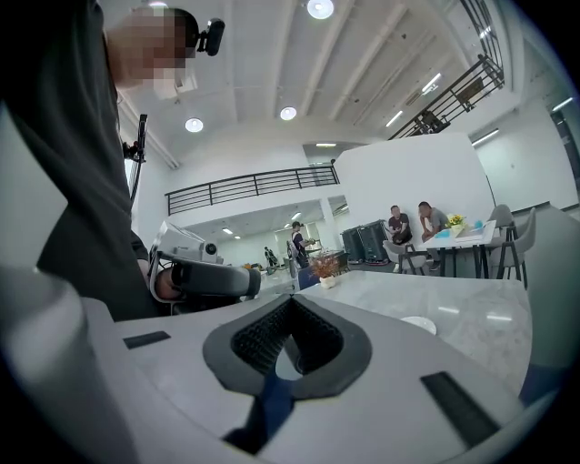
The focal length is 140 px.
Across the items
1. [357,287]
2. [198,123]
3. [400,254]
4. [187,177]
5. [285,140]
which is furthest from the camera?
[285,140]

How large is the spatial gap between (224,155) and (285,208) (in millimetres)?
2901

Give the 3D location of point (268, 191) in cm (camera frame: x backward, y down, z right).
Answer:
(-438.8, -133.3, -70.6)

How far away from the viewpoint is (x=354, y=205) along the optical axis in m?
4.324

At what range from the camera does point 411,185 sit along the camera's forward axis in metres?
2.307

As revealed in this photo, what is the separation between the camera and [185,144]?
3876 millimetres

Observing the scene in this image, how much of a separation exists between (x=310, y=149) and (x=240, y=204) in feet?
12.189

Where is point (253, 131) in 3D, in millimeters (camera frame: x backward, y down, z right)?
(-4445, -3830, -1419)

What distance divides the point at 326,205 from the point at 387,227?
2178 millimetres

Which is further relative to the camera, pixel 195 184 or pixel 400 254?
pixel 195 184

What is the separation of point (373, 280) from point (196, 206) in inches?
188.41

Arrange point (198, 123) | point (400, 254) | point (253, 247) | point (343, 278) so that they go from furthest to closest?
point (253, 247) → point (198, 123) → point (400, 254) → point (343, 278)

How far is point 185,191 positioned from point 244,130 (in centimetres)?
312.0

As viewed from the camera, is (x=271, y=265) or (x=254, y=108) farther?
(x=271, y=265)

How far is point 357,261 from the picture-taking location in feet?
11.921

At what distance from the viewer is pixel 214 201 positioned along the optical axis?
3987mm

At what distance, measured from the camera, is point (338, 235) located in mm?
4618

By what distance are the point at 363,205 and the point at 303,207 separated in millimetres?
2101

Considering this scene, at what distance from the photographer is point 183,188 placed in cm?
380.3

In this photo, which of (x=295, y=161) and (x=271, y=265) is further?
(x=271, y=265)

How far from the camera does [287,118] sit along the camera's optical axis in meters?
3.583

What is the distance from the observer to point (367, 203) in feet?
12.164

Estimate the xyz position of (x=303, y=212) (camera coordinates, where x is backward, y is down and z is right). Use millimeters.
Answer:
(-5538, -798, 537)
